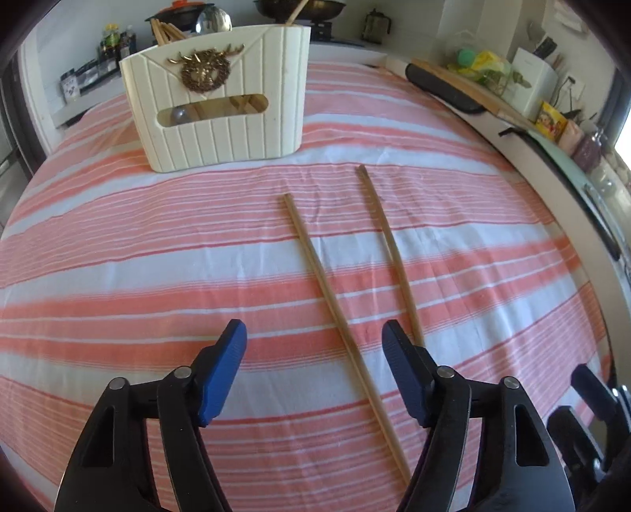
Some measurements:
i need the depth for the cream utensil holder near (221, 98)
about 149mm
Tell me how far into the scene the tabletop near (118, 244) sits, measured from the camera.
about 144mm
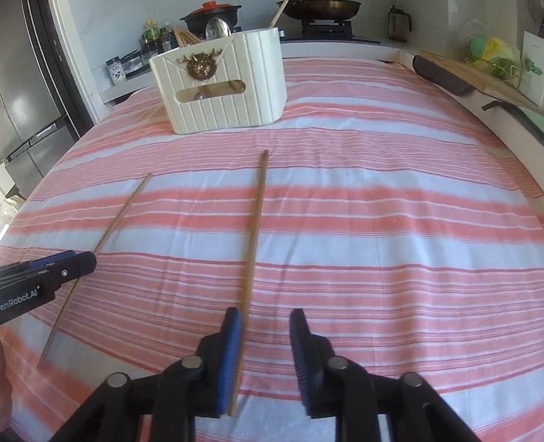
i need the depth for the point at (118, 356)
about 119mm
Tell me how far into the scene the point at (321, 236) sits, measured from the camera.
about 171mm
